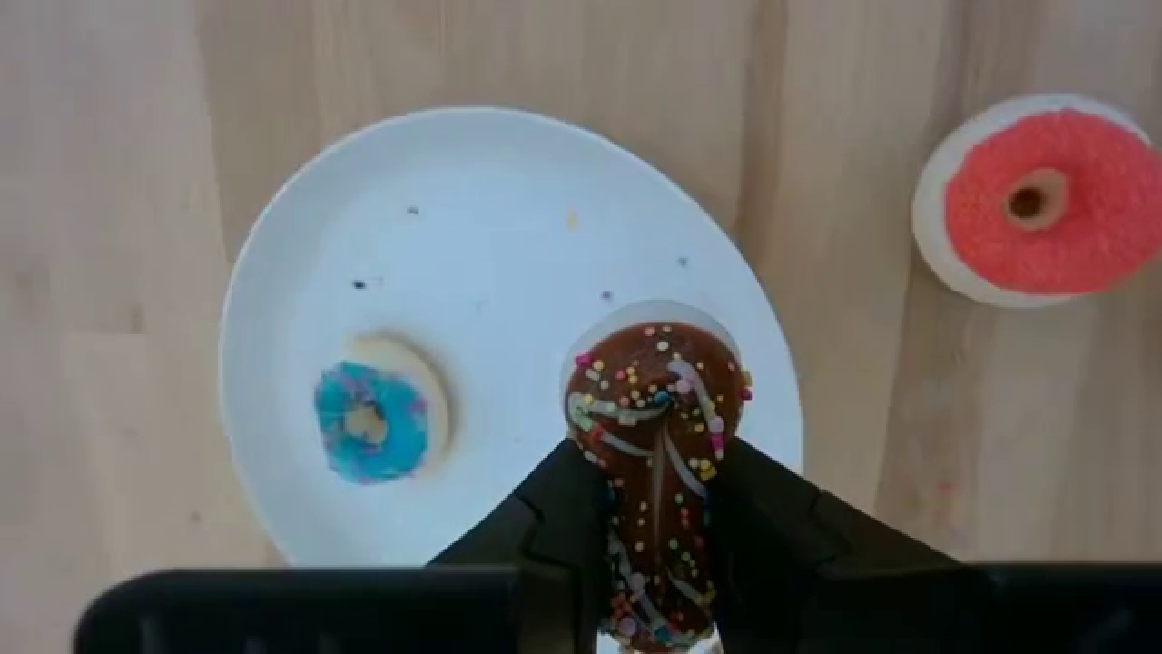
Operator: With pixel rows counted downward from the top edge, which has the smaller row number, the tiny blue donut seen at (369,406) or the tiny red-orange donut seen at (1086,164)?
Robot: the tiny red-orange donut
Operator: If someone wrongly assumed the tiny red-orange donut seen at (1086,164) and the tiny blue donut seen at (369,406) were equally far from the camera, would they underestimate or overestimate how big the tiny blue donut seen at (369,406) is compared with the tiny red-orange donut seen at (1086,164)?
Robot: underestimate
Operator: In top-left-origin pixel coordinates, is the y of the tiny blue donut seen at (369,406) minus the y of the tiny red-orange donut seen at (1086,164) positive or negative?
Robot: positive
Operator: The tiny blue donut seen at (369,406) would vanish from the frame earliest under a pan in which direction, right or left?
Robot: right
Operator: With view-space z negative in front of the camera, would the tiny red-orange donut seen at (1086,164) or the tiny blue donut seen at (369,406) have a z of smaller magnitude? Answer the tiny red-orange donut seen at (1086,164) or the tiny blue donut seen at (369,406).
Robot: the tiny red-orange donut
Operator: If this image were projected onto a thin translucent screen, which side of the tiny red-orange donut seen at (1086,164) would the tiny blue donut seen at (369,406) seem to be on, left or right, to someone standing behind the screen?
Robot: right
